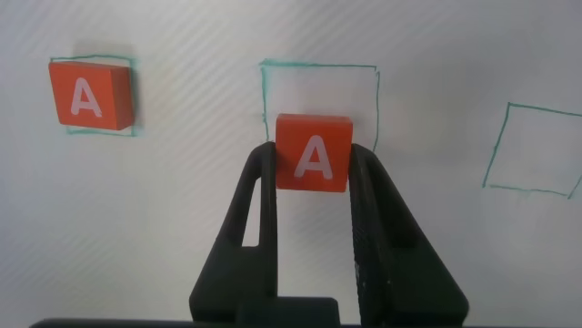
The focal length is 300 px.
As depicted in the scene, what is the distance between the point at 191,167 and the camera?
0.166 metres

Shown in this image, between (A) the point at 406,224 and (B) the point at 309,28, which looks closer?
(A) the point at 406,224

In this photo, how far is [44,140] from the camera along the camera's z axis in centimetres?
16.4

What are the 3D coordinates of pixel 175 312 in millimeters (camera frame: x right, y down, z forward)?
(-80, 103, 208)

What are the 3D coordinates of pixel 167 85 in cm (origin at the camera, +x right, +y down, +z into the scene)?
(-6.1, -4.2, 14.9)

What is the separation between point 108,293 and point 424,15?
25.5 centimetres

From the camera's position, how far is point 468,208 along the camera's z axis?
16.6 cm

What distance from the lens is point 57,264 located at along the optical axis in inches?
7.78

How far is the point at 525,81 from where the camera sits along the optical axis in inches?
5.50

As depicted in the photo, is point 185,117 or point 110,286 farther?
point 110,286

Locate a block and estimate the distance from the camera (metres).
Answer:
(313, 152), 0.117 metres

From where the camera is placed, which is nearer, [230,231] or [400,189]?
[230,231]

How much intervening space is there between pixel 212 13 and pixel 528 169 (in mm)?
180

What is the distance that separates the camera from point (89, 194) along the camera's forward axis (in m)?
0.176

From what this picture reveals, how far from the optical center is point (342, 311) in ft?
0.655

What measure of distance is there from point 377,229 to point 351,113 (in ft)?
0.273

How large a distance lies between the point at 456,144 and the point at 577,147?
6.1 centimetres

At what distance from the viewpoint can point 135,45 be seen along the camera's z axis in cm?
14.3
